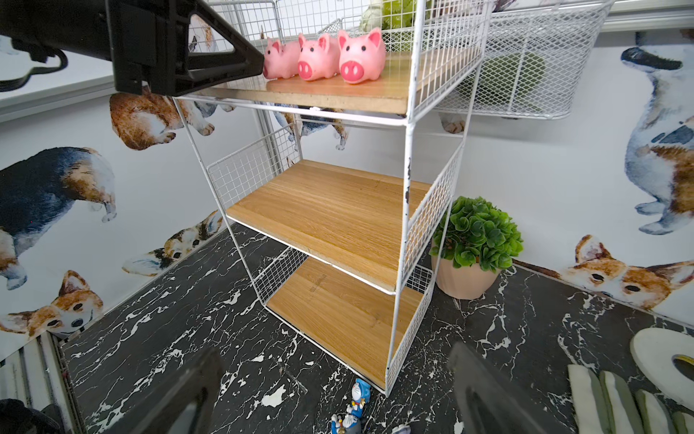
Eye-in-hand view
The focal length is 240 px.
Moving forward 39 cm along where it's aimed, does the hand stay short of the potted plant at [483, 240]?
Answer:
no
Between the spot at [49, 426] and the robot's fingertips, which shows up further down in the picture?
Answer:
the spot at [49, 426]
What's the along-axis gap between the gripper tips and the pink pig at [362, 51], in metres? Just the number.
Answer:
0.136
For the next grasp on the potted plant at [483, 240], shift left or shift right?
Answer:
right
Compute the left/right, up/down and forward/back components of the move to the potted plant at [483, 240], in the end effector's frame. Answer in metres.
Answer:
right: 0.226, down: 0.109 and forward: 0.266
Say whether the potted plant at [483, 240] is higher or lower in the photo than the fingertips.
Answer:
higher
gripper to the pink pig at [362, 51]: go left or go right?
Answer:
right
